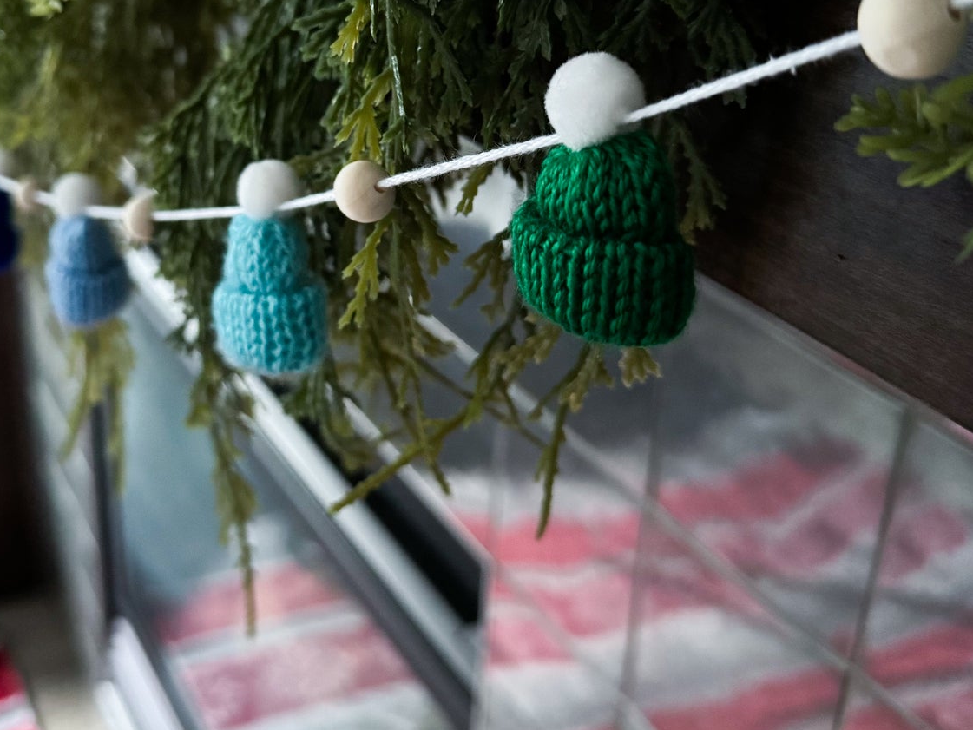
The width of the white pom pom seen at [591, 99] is two centimetres.
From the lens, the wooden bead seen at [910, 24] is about twenty-nine centimetres away.
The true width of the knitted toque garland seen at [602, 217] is three centimetres.
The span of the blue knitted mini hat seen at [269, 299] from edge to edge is four centimetres.
